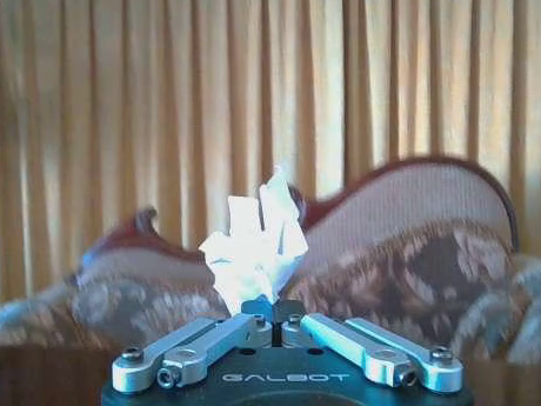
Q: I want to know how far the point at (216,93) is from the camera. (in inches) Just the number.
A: 89.1
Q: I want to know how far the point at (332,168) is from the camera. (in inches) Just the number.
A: 86.9
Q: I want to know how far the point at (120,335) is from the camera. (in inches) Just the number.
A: 58.1
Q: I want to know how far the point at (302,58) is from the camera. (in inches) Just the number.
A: 87.6
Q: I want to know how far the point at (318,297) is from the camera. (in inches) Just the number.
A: 57.4
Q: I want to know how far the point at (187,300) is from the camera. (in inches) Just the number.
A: 60.8
